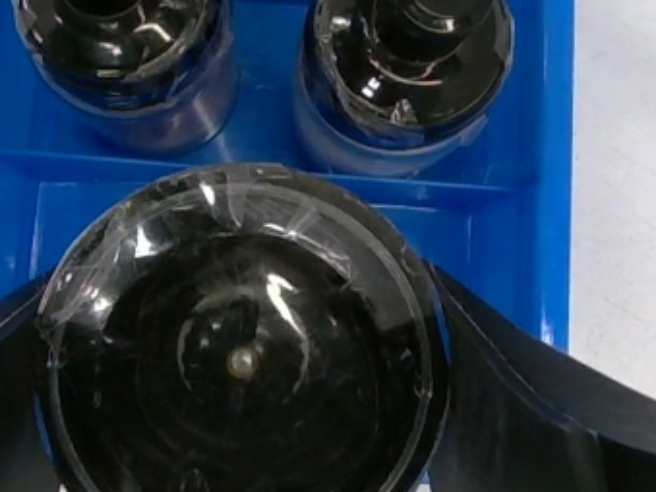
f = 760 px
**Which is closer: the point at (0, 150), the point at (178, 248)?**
the point at (178, 248)

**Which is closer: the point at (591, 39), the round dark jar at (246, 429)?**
the round dark jar at (246, 429)

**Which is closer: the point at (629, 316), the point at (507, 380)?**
the point at (507, 380)

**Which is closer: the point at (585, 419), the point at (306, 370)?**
the point at (585, 419)

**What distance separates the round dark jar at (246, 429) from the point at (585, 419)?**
55 mm

